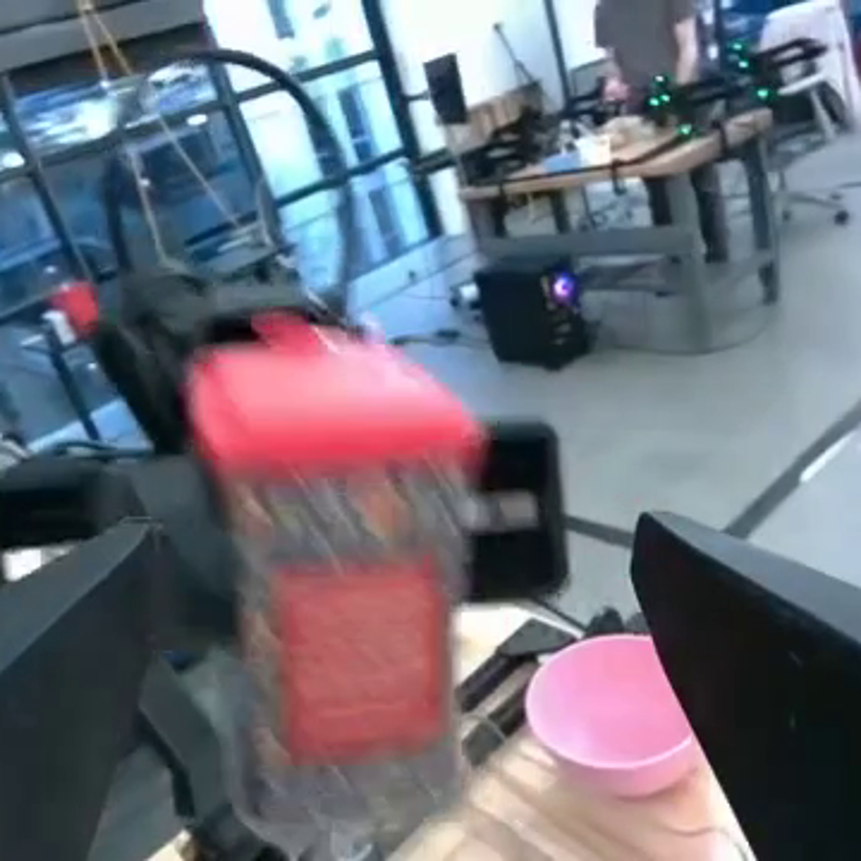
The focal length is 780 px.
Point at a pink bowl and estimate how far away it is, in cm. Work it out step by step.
Pixel: (603, 709)
Endpoints: (573, 647), (640, 796)
Size in the image = sqrt((640 - 573)^2 + (796 - 647)^2) = 163 px
Actual size ≈ 14.3 cm
Depth = focal length * actual size / size in the image = 780 * 14.3 / 163 = 68.4 cm
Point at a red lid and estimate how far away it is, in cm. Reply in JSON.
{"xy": [312, 398], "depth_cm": 13.4}
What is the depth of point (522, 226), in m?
4.21
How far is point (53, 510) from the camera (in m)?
0.24
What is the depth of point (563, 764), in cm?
63.5
